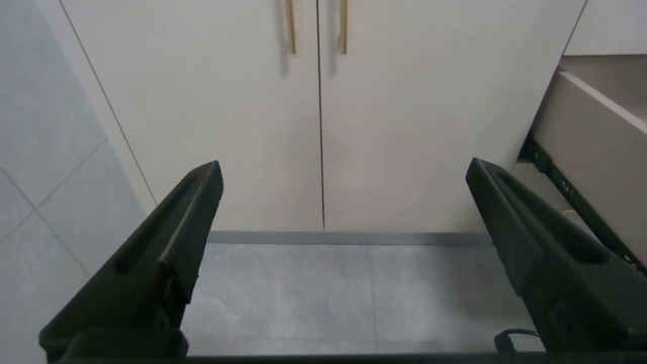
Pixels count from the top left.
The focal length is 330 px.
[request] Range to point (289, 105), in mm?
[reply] It's about 630 millimetres away.
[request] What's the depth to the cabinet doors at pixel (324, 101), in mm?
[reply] Approximately 625 millimetres.
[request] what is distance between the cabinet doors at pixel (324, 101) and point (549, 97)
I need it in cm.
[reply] I'd say 42 centimetres.
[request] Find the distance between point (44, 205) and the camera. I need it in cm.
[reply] It's 54 centimetres away.
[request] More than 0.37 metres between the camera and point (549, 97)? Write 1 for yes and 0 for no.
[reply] 1
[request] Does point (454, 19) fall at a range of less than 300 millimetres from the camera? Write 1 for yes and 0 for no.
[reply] 0
